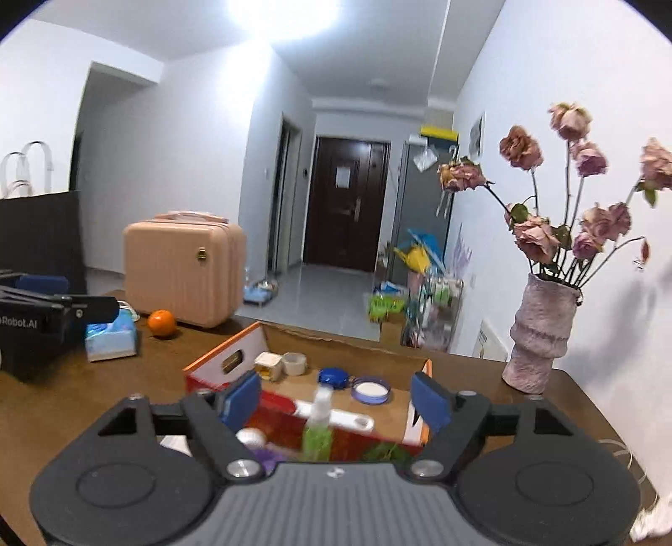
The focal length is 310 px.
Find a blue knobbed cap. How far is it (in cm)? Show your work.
Position in the image: (333, 377)
Endpoints: (317, 378), (349, 378)
Apparent size = 349 − 317 = 32 px
Actual size ≈ 5.7 cm
Depth = focal length × actual size / apparent size = 310 × 5.7 / 32 = 55.2 cm
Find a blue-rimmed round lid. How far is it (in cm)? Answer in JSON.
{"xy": [371, 389], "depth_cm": 52.0}
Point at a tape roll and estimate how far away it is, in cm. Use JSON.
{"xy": [294, 363], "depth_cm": 55.3}
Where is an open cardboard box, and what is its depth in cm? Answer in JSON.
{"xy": [219, 366], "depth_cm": 46.4}
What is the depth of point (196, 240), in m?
0.615
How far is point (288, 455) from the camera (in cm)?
36.5
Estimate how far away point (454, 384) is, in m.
0.586
